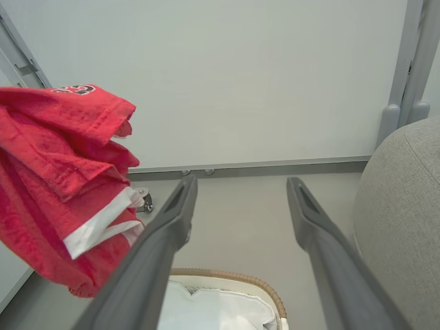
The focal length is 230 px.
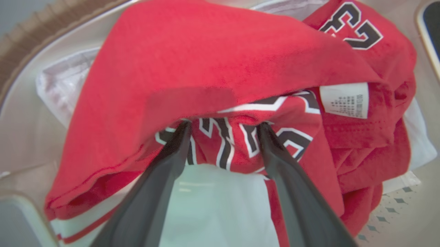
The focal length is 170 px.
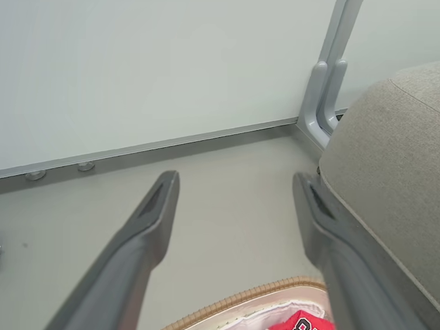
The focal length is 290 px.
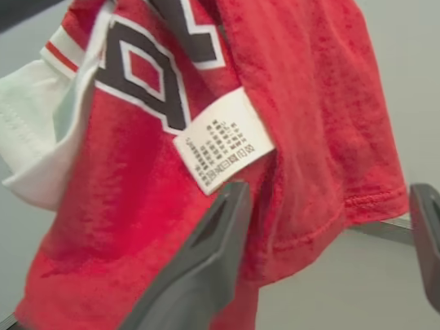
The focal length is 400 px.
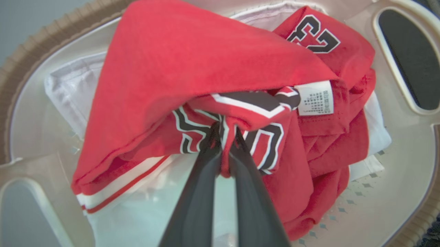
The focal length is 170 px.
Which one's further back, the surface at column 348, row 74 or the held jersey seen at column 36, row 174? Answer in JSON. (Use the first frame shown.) {"answer": "surface at column 348, row 74"}
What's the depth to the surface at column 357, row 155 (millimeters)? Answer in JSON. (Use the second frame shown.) {"answer_mm": 123}
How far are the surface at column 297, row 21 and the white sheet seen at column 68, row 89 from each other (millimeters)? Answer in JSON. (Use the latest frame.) {"answer_mm": 192}
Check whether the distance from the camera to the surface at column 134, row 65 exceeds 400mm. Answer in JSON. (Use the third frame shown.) {"answer": true}
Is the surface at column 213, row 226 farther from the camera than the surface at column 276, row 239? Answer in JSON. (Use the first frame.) {"answer": true}
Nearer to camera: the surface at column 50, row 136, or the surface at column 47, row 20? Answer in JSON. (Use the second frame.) {"answer": "surface at column 47, row 20"}
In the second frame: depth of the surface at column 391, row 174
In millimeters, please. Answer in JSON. {"answer_mm": 123}
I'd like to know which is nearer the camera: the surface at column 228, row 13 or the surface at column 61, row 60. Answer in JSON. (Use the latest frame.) {"answer": "surface at column 61, row 60"}
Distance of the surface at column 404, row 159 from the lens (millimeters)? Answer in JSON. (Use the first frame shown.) {"answer_mm": 285}
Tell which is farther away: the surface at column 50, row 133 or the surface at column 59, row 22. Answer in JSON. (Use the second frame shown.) {"answer": "surface at column 50, row 133"}
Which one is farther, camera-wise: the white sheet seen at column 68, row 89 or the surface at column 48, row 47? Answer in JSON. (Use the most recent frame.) {"answer": "white sheet seen at column 68, row 89"}
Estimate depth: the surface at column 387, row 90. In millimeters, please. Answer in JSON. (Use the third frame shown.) {"answer_mm": 448}
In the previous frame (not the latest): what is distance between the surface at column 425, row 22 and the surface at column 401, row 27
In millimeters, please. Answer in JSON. {"answer_mm": 38}
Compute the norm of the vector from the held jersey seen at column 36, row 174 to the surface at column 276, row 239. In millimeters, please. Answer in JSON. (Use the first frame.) {"answer_mm": 556}
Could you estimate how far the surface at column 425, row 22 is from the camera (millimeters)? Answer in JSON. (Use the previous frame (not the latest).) {"answer_mm": 569}
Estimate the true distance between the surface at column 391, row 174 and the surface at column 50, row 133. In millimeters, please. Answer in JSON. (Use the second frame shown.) {"answer_mm": 249}
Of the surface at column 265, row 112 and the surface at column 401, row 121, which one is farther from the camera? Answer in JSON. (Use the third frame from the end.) {"answer": "surface at column 265, row 112"}
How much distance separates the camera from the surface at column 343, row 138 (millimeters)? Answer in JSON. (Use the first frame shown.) {"answer_mm": 635}
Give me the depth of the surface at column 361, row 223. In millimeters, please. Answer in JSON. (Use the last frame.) {"answer_mm": 135}
